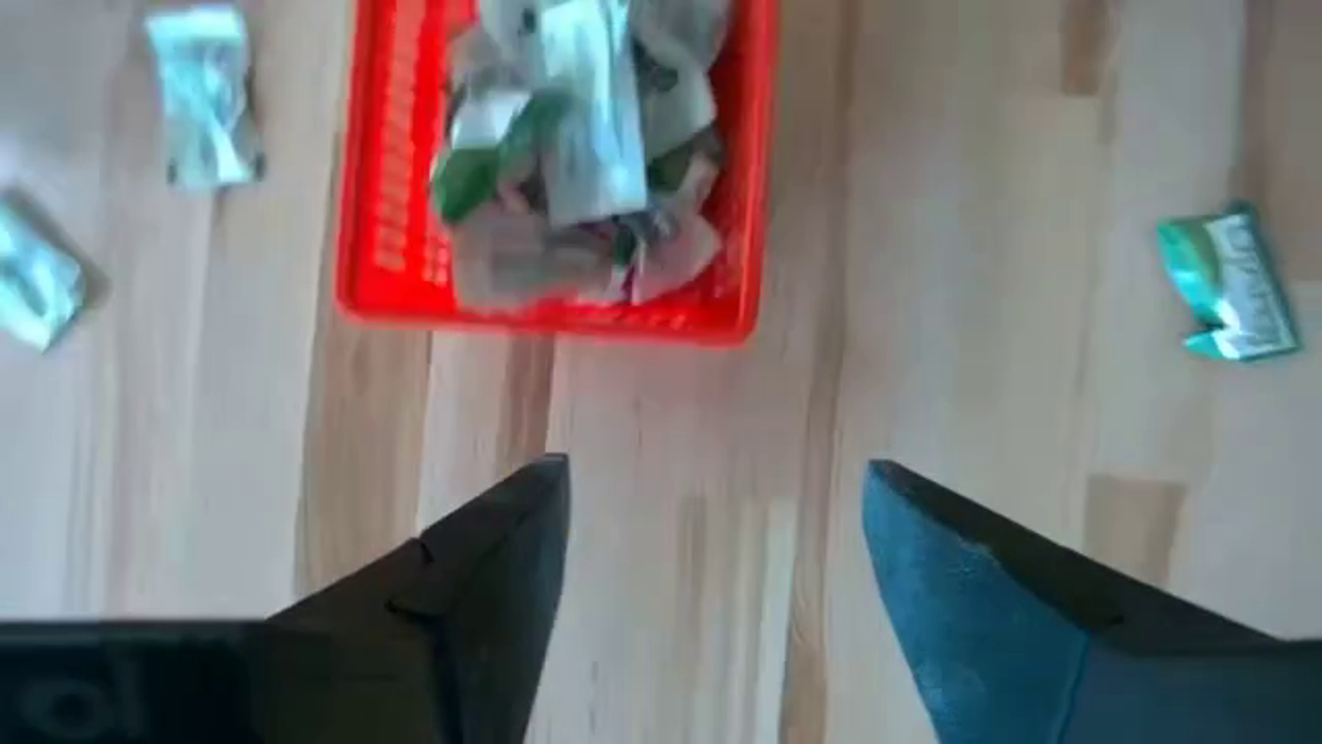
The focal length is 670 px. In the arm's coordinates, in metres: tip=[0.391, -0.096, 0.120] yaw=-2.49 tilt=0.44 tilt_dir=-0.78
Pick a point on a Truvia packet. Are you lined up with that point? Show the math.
Truvia packet: at (1213, 246)
Where the gripper would land: (719, 465)
Error right in the image ≈ 0.157 m
Error up in the image ≈ 0.069 m
Image right, in the arm's axes = (cos(yaw), sin(yaw)) = (cos(-2.49), sin(-2.49)) = (-0.795, -0.606)
Image up, in the arm's axes = (-sin(yaw), cos(yaw)) = (0.606, -0.795)
Move = error right × image right + error up × image up = 0.157 × (-0.795, -0.606) + 0.069 × (0.606, -0.795) = (-0.083, -0.150) m
Goal = tip + move = (0.391, -0.096) + (-0.083, -0.150) = (0.308, -0.246) m
Distance to move = √((-0.083)² + (-0.150)²) = 0.171 m
Lined up (within 0.02 m)? 0.171 ≥ 0.02, so no
